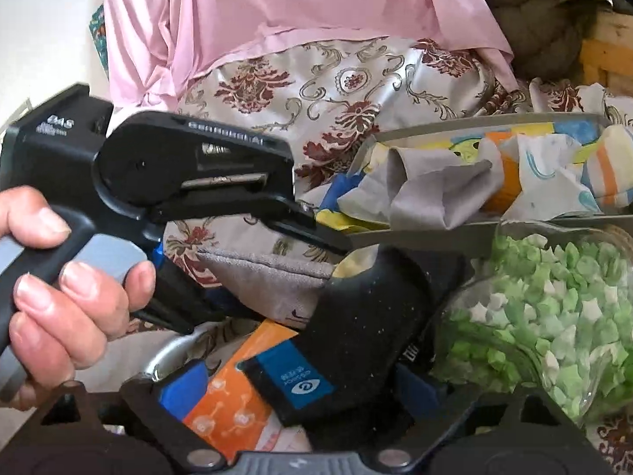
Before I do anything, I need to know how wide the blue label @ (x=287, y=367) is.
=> 2.0 cm
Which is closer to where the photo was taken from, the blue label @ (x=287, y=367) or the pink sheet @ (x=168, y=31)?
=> The blue label
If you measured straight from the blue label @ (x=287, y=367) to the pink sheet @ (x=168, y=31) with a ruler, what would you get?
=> 104.6 cm
